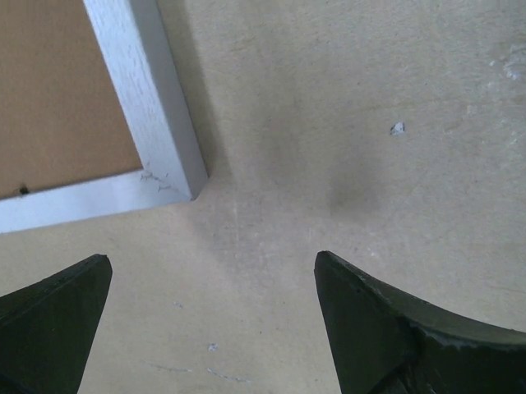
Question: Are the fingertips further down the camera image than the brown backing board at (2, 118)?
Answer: yes

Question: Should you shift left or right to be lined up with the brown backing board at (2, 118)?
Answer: left

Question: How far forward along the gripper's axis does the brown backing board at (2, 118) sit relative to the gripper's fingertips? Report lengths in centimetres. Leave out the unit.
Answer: 5.8

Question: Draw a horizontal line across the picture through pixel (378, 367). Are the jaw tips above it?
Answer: yes

